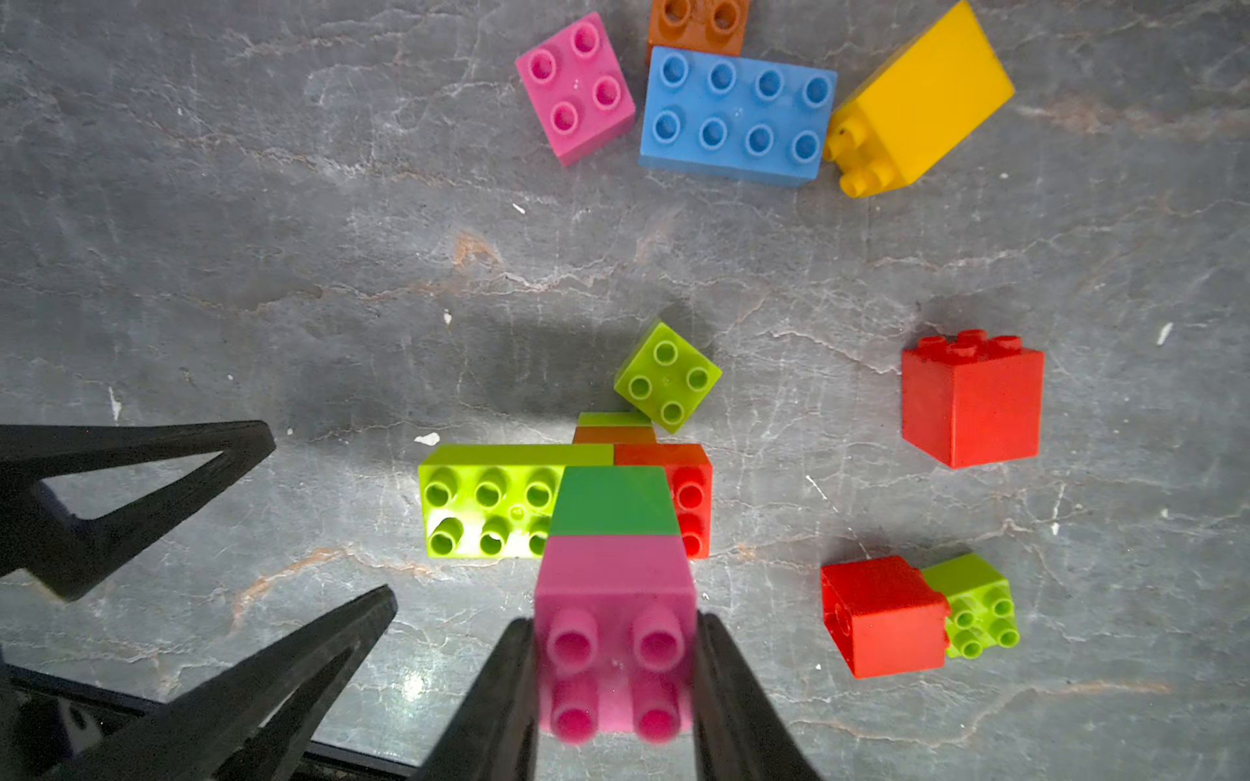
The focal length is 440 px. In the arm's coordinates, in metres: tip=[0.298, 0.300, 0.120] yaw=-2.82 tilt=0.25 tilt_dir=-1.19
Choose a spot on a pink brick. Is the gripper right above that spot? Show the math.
Pink brick: at (615, 580)
Where the gripper would land: (615, 637)
Gap right in the image ≈ 0.000 m
Gap up in the image ≈ 0.015 m
Image right, in the arm's axes = (cos(yaw), sin(yaw)) = (cos(-2.82), sin(-2.82)) = (-0.949, -0.316)
Image up, in the arm's axes = (-sin(yaw), cos(yaw)) = (0.316, -0.949)
Move = gap right × image right + gap up × image up = 0.000 × (-0.949, -0.316) + 0.015 × (0.316, -0.949) = (0.005, -0.014) m
New position = tip + move = (0.298, 0.300) + (0.005, -0.014) = (0.303, 0.286) m
Distance to move = √(0.005² + (-0.014)²) = 0.015 m
Lined up (within 0.02 m)? 0.015 < 0.02, so yes
